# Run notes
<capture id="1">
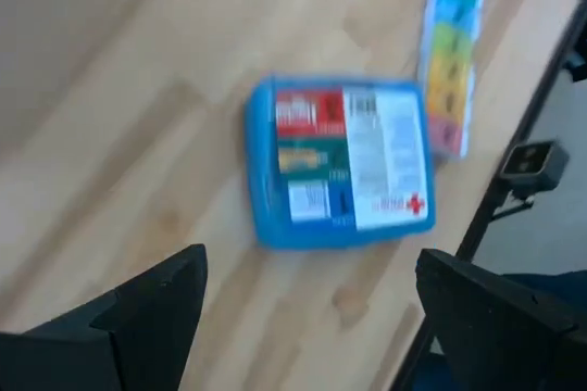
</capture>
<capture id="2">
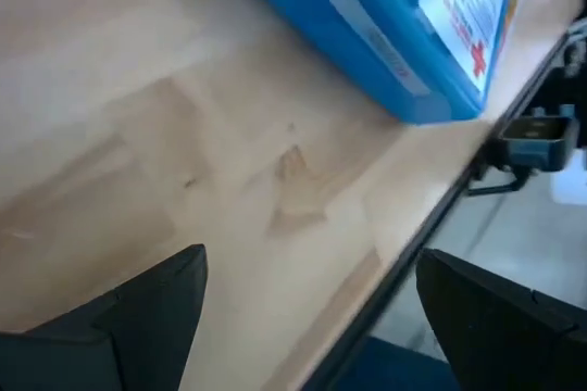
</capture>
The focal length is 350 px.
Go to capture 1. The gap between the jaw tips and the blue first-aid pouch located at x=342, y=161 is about 20cm.
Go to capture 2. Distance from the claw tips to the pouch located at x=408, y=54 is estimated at 11cm.
